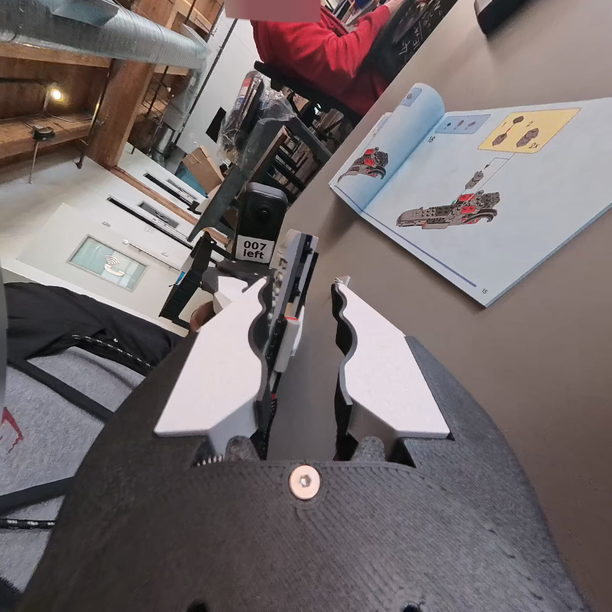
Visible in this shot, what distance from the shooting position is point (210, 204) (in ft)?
5.79

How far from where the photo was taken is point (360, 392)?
7.3 centimetres

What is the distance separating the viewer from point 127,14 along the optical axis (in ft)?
9.39

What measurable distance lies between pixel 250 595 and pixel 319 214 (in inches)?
16.28

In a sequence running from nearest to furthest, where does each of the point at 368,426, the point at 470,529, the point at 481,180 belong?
the point at 470,529
the point at 368,426
the point at 481,180

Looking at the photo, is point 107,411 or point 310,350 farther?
point 107,411

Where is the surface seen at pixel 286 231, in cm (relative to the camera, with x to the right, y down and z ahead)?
(-3.9, -14.6, 50.2)

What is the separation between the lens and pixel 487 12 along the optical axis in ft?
0.85

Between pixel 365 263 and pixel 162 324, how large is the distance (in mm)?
4205

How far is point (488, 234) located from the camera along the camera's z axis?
0.16m

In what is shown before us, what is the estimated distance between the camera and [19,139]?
3338 mm

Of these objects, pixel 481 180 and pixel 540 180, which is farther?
pixel 481 180

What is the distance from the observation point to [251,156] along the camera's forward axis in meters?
1.54

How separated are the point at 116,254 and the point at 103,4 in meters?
2.79

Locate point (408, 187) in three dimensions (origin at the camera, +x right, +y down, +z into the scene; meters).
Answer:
(0.101, -0.117, 0.253)

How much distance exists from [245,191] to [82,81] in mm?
6370

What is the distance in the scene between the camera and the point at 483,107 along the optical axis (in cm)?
22.3
